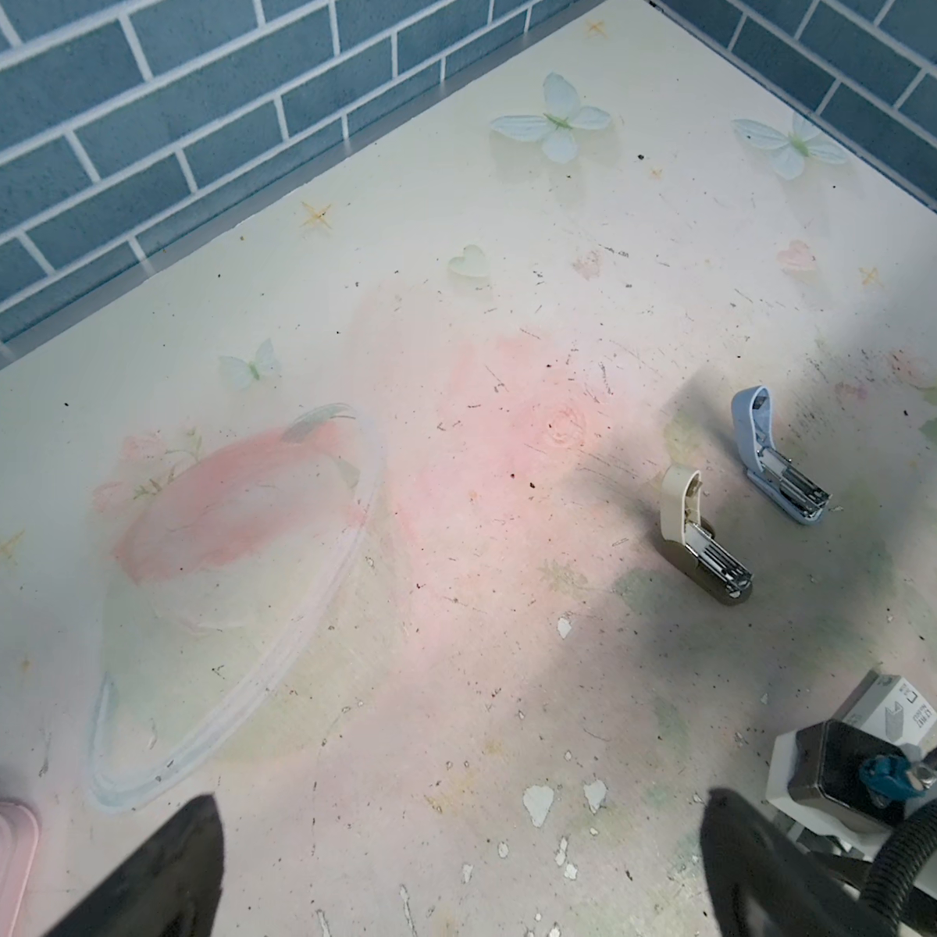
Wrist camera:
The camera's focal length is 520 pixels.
Q: Suppose the image is cut down the middle and the two halves trade places. Would the blue stapler at pixel (780, 463) then sit in the right-hand half?
A: no
Q: Which side of the cream stapler at pixel (698, 539) would you tap to send it toward the middle of the picture, right or left?
A: right
